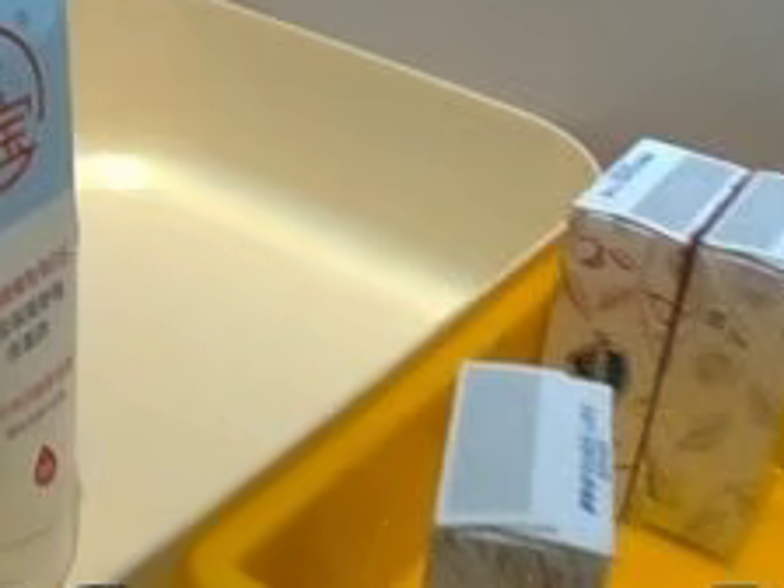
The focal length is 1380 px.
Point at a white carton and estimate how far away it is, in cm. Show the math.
Location: (523, 516)
Endpoints: (435, 537), (612, 564)
Span in the image = √((612 - 435)² + (564 - 537)²) = 179 px
Actual span ≈ 3.3 cm
Depth = focal length · actual span / span in the image = 1380 · 3.3 / 179 = 25.4 cm
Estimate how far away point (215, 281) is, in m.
0.52
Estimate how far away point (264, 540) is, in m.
0.30
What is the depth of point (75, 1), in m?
0.55
